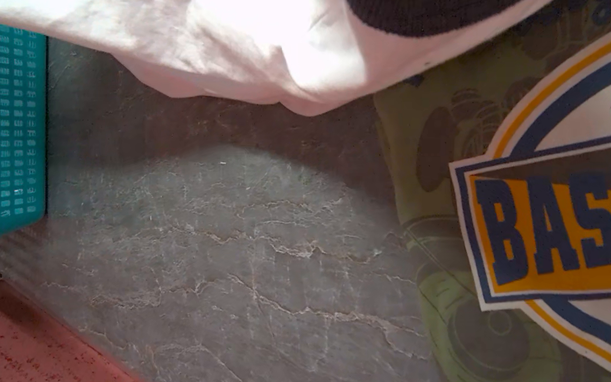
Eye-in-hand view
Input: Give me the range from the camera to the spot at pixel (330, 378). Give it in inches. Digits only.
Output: 10.6
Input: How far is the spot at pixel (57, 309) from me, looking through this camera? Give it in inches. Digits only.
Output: 20.6
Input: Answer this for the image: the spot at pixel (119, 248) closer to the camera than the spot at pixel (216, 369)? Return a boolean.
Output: false
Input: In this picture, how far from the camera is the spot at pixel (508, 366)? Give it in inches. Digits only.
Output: 6.7
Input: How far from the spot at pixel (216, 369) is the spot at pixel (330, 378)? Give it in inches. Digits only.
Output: 4.7
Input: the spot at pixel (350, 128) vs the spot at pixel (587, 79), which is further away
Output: spot at pixel (350, 128)
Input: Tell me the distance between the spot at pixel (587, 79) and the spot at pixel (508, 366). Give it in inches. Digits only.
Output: 4.6
